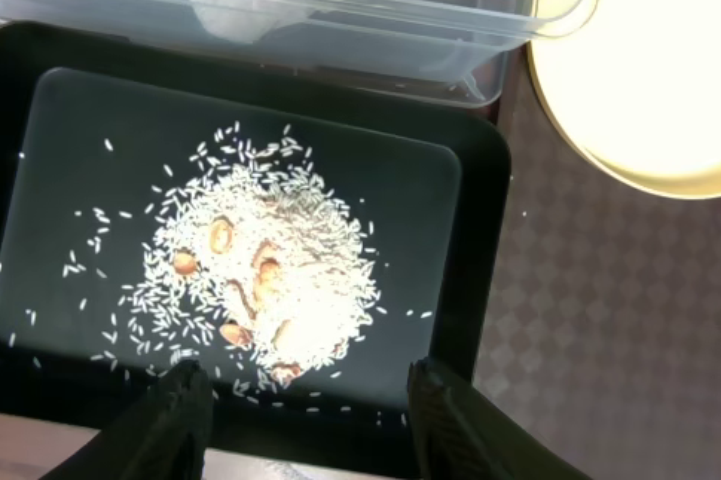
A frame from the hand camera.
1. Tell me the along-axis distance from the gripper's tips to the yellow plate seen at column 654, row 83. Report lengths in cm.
22.2
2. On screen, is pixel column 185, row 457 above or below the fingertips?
below
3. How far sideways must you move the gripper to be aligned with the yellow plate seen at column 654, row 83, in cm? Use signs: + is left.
-21.1
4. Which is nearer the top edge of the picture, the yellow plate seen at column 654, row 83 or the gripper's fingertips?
the yellow plate seen at column 654, row 83
